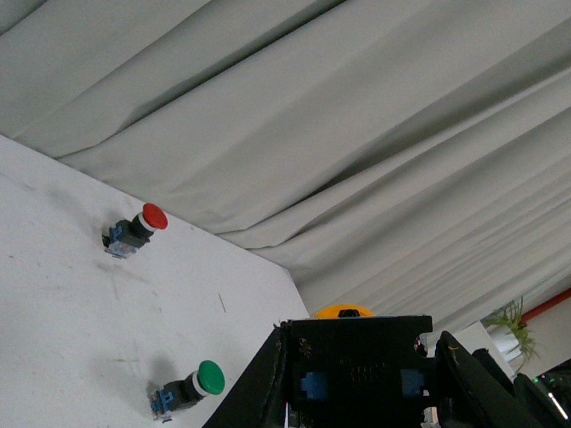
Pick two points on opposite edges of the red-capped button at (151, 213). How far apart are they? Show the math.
Real size ≈ 3.6 cm
Opposite edges: (144, 206), (165, 227)
Apparent size = √((165 - 144)² + (227 - 206)²) = 30 px
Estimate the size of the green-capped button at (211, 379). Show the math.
Real size ≈ 3.3 cm
Opposite edges: (211, 361), (211, 393)
Apparent size = 393 - 361 = 32 px
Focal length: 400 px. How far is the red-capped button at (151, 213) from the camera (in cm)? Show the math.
Distance = focal length · real size / apparent size = 400 · 3.6 / 30 = 48.0 cm
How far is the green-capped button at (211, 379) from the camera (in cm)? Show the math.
Distance = focal length · real size / apparent size = 400 · 3.3 / 32 = 41.2 cm
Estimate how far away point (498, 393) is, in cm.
7.5
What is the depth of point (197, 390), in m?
0.41
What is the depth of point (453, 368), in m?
0.09
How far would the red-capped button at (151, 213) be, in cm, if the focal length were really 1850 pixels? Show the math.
Distance = focal length · real size / apparent size = 1850 · 3.6 / 30 = 222.0 cm
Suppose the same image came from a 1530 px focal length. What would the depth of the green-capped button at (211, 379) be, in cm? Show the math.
Distance = focal length · real size / apparent size = 1530 · 3.3 / 32 = 157.8 cm
